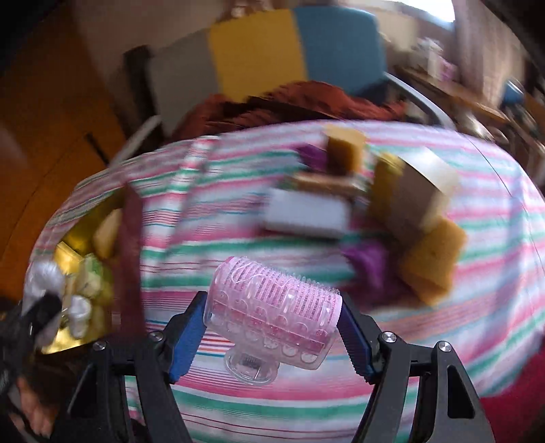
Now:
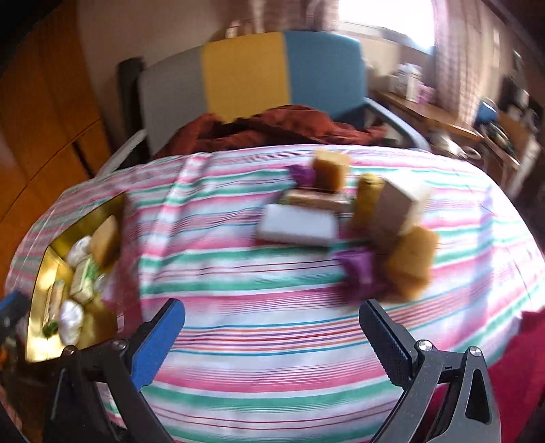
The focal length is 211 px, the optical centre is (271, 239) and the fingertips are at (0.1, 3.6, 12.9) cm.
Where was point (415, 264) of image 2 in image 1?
[436, 263]
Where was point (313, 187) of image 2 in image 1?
[324, 169]
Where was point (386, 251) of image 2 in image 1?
[403, 246]
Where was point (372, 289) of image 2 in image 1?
[384, 290]
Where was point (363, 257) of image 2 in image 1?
[376, 252]
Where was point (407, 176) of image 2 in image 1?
[430, 158]
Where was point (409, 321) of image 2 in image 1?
[423, 330]
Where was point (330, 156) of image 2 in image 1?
[343, 134]
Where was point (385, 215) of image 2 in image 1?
[404, 203]
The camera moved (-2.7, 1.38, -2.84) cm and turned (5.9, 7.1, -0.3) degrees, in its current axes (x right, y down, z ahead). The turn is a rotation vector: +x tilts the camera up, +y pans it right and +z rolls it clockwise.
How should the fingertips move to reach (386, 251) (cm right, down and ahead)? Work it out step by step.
In image 1: (403, 246)
Lens distortion: too large to triangulate
Depth by eye: about 24.9 cm
Right of the camera: about 15.2 cm
Down from the camera: about 1.6 cm
Offset = (right, down, depth) - fingertips = (15.2, 1.6, 24.9) - (0.1, 3.6, 12.9) = (15.1, -2.0, 12.0) cm
Would the fingertips close on that exact spot? no
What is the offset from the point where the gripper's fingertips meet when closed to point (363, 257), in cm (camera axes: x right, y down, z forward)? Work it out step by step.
In image 1: (376, 252)
Lens distortion: small
Corrected for the turn = (376, 252) rotated by (-5.9, -7.1, 0.3) degrees = (346, 273)
Shift in x = 346 - 363 = -17 px
Pixels from centre = 346 - 271 = 75 px
Depth = (focal length * move right - pixels from centre * move ahead) / shift = (211 * (-2.7) - 75 * (-2.84)) / (-17) = (-569.7 - (-213)) / (-17) = -356.7 / (-17) = 21.0 cm
Right of the camera: about 9.9 cm
Down from the camera: about 1.9 cm
Offset = (right, down, depth) - fingertips = (9.9, 1.9, 21.0) - (0.1, 3.6, 12.9) = (9.8, -1.7, 8.1) cm
Would the fingertips close on that exact spot? no
